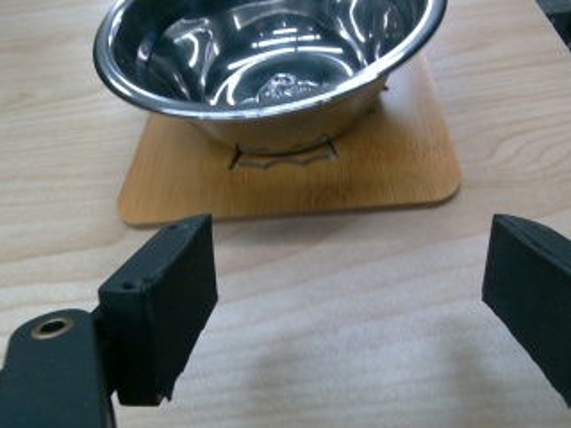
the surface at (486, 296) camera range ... 0.112 metres.
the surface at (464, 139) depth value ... 0.158 metres.
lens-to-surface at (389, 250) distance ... 0.135 metres.
